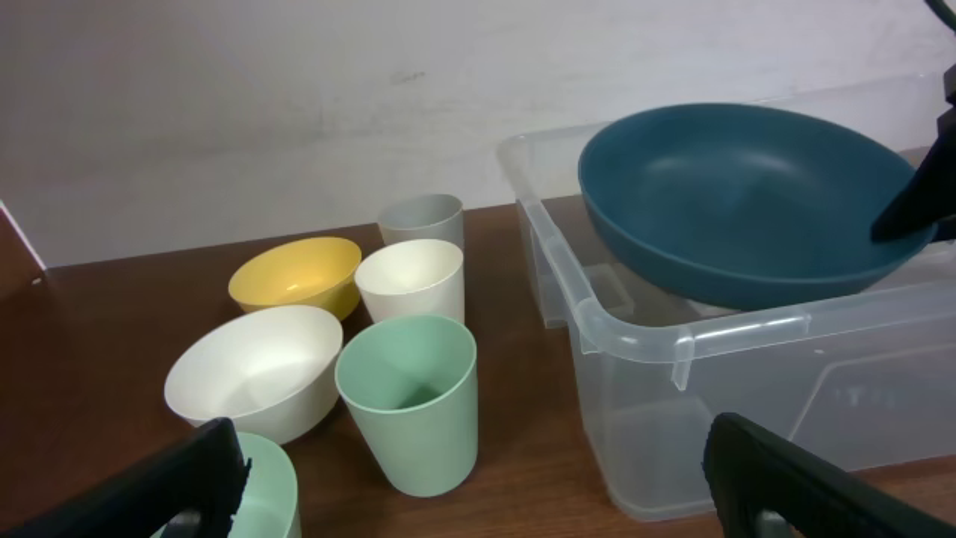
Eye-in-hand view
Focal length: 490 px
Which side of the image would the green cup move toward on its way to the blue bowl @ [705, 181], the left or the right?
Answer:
right
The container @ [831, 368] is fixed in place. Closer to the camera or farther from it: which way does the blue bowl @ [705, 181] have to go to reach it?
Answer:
closer
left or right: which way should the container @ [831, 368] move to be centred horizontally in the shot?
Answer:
left
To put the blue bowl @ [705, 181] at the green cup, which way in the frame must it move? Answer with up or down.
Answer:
down
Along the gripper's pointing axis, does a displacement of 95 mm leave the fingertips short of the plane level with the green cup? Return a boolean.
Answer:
true
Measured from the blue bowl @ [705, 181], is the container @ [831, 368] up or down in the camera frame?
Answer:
down
